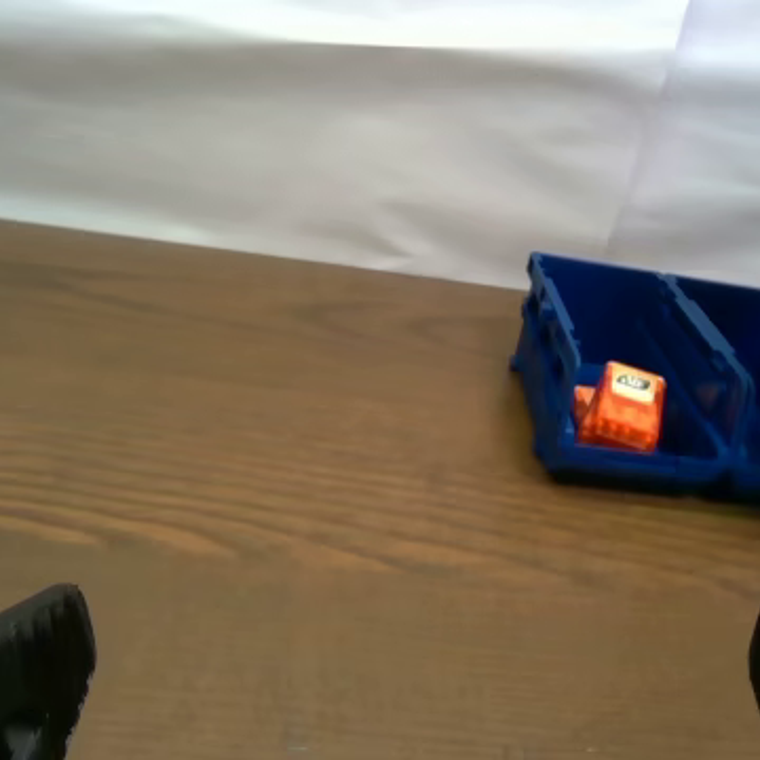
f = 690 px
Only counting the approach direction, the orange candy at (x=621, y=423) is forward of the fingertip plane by 0.271 m.
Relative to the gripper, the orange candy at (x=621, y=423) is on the right.
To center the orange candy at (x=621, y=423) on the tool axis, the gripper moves 0.103 m to the right and 0.119 m down.
